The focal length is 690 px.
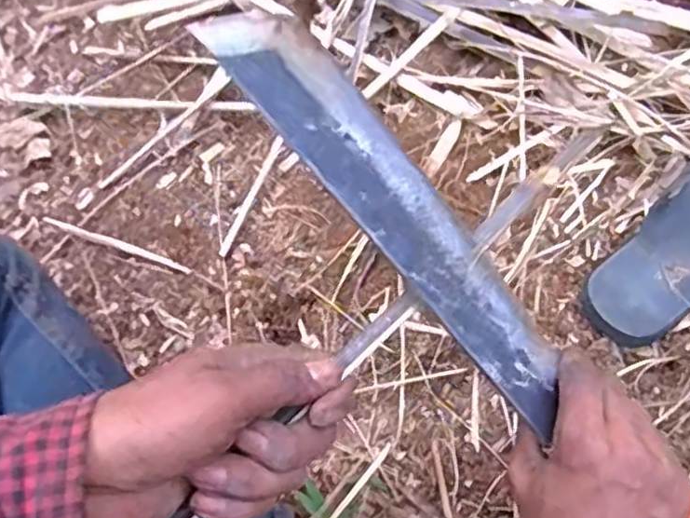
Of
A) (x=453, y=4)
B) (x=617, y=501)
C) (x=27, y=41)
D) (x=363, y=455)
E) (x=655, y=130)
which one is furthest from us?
(x=27, y=41)

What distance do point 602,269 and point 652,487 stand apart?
295 mm

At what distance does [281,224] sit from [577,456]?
0.404 meters

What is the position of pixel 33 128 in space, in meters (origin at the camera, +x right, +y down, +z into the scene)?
(-0.287, -0.123, 0.731)

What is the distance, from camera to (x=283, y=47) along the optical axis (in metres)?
0.314

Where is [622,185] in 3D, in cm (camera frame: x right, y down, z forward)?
(25.4, -6.7, 59.8)

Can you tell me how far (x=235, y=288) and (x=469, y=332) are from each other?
34.5 cm

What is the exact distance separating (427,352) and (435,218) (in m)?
0.252

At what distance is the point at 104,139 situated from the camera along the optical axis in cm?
72.7

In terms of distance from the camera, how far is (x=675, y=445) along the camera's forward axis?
51.0cm

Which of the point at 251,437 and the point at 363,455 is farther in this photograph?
the point at 363,455

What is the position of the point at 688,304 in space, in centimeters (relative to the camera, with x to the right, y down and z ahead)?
(28.7, 3.7, 53.4)

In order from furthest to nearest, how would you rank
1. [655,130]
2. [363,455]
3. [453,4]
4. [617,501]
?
1. [453,4]
2. [655,130]
3. [363,455]
4. [617,501]

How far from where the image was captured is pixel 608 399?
312 mm

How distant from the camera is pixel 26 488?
26.0cm

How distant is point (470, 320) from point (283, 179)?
383mm

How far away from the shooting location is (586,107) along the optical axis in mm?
613

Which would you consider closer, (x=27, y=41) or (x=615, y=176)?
(x=615, y=176)

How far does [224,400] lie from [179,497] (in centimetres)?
5.0

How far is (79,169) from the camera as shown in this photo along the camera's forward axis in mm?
713

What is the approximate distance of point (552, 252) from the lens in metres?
0.580

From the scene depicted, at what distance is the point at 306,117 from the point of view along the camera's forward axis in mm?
309

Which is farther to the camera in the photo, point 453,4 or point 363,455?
point 453,4
